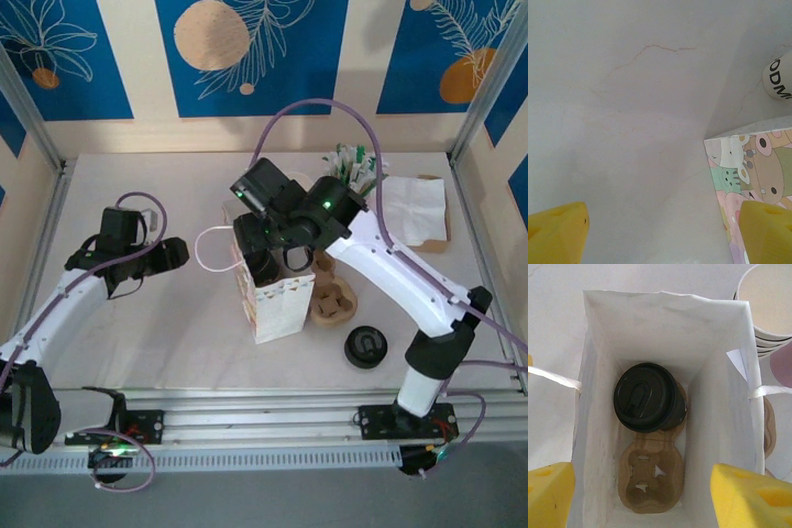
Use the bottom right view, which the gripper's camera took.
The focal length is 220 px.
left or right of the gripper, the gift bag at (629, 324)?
Left.

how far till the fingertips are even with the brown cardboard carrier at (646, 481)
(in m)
0.191 metres.

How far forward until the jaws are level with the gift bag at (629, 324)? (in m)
0.128 metres.

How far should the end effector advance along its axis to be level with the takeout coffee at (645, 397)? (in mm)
163 millimetres.

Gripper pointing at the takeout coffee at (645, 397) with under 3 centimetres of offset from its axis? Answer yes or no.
No.

